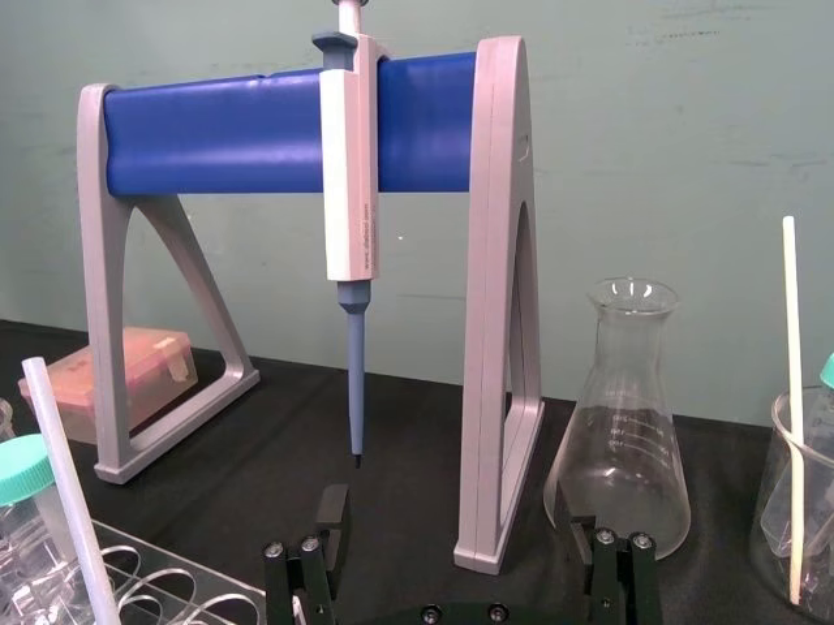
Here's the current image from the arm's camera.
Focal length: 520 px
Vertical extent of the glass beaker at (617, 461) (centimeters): 14.8
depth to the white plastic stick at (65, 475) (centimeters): 19.3
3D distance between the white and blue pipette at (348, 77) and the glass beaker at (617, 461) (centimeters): 23.2
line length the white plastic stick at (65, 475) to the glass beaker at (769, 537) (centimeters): 33.1
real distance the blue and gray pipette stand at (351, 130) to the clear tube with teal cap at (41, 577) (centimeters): 24.6
